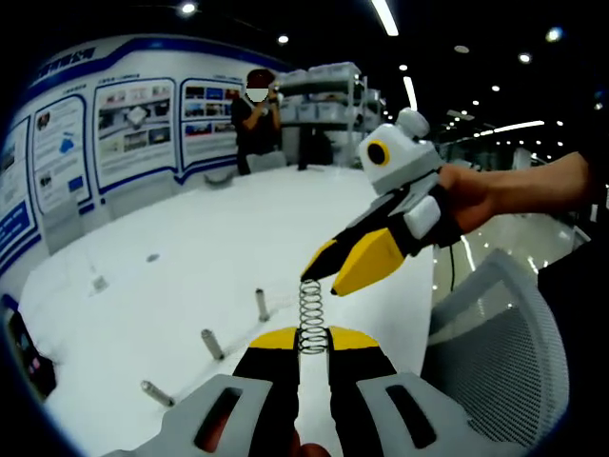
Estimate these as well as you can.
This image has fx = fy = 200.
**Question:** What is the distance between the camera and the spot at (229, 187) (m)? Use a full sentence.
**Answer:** From the lens, the spot at (229, 187) is about 1.032 metres away.

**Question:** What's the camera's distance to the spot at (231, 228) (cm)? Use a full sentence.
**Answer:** Measured from the camera, the spot at (231, 228) is 56.5 centimetres away.

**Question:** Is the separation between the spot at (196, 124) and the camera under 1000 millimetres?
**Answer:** No

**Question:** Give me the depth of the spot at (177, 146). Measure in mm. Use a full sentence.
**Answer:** The range from the camera to the spot at (177, 146) is 1698 millimetres.

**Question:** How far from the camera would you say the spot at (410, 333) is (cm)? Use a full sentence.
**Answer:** The estimated depth of the spot at (410, 333) from the camera is 24.8 centimetres.

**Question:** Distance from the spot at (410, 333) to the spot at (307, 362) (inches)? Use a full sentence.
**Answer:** Taking depth into account, the spot at (307, 362) and the spot at (410, 333) are 6.2 inches apart.

